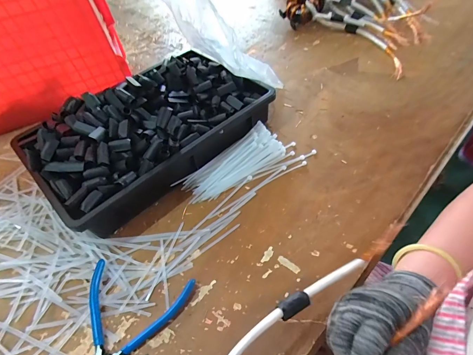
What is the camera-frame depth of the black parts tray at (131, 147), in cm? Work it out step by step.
Opposite edges: (58, 217), (251, 79)
Real size parallel to the image plane ≈ 39.1 cm
Apparent size = √((251 - 58)² + (217 - 79)²) = 237 px
Focal length ≈ 280 px
Depth = focal length · real size / apparent size = 280 · 39.1 / 237 = 46.2 cm
